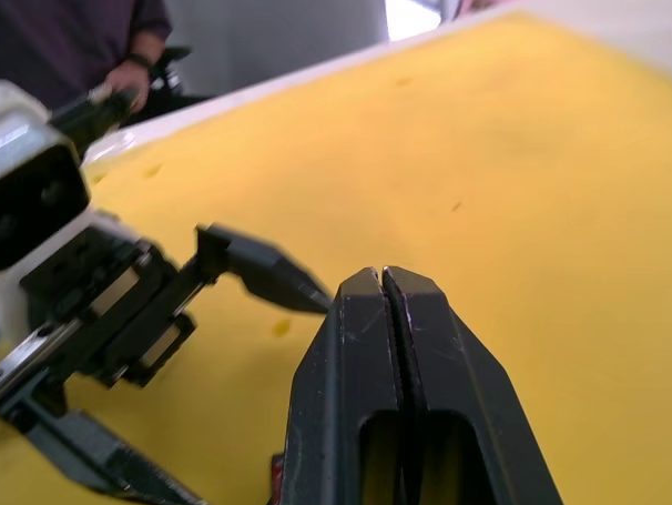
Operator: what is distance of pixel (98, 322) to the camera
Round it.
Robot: 17 centimetres
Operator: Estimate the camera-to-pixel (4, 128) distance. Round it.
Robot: 13 centimetres
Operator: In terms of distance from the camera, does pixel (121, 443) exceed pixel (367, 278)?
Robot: yes
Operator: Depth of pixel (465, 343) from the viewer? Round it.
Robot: 7 centimetres
